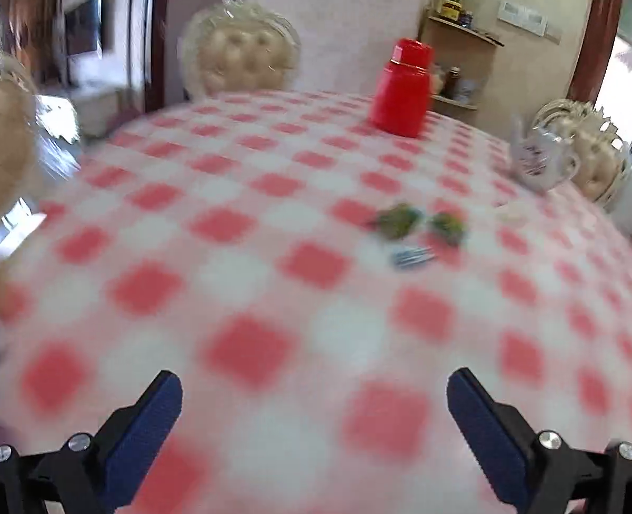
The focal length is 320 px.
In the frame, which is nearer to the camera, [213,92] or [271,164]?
[271,164]

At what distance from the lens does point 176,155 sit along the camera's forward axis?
46.4cm

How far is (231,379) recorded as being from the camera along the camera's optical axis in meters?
0.21

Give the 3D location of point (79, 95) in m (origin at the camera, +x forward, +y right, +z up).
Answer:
(2.150, -2.183, 1.562)

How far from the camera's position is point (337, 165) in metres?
0.50

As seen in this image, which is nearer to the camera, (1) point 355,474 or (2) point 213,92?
(1) point 355,474

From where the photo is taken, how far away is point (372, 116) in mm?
718

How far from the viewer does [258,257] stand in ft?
1.01

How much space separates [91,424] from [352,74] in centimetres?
153.4

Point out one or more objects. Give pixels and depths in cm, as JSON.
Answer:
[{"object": "red jar", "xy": [402, 89], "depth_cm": 63.6}, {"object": "small blue packet", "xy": [412, 256], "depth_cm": 32.9}, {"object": "white teapot", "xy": [541, 157], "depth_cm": 57.9}, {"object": "table", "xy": [264, 305], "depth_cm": 26.2}]

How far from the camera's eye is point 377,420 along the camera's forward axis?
198mm

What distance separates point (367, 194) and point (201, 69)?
1013mm

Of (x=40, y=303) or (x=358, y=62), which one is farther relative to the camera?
(x=358, y=62)

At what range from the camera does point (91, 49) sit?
223.0cm

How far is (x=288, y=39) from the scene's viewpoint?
120.7cm

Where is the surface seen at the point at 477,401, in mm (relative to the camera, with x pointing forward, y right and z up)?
(83, 50, -43)

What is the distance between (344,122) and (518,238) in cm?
46.4

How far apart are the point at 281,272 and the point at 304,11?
1531mm
